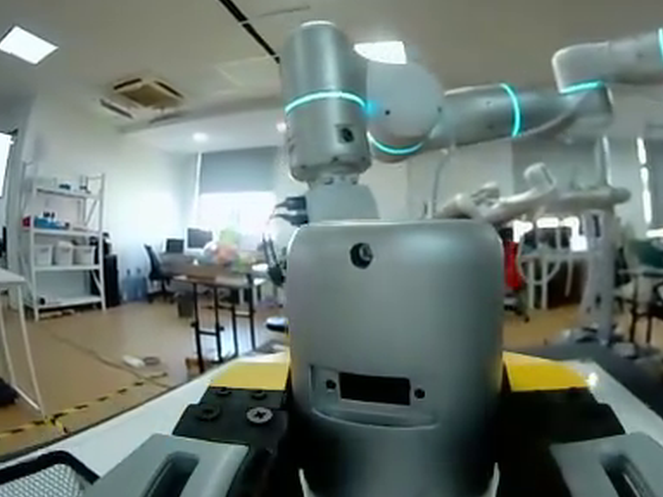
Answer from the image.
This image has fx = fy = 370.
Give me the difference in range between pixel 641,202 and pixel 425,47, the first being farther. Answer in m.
The additional distance from the camera to pixel 641,202, beyond pixel 425,47, is 1.04 metres.
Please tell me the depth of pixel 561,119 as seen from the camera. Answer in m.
The distance between the camera and pixel 561,119 comes out to 0.51 metres.
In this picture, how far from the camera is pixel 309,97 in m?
The distance from the camera to pixel 309,97 is 0.38 metres.
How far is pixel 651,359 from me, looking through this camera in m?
Pixel 651,359 sits 1.29 metres from the camera.
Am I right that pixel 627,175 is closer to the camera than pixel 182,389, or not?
No.
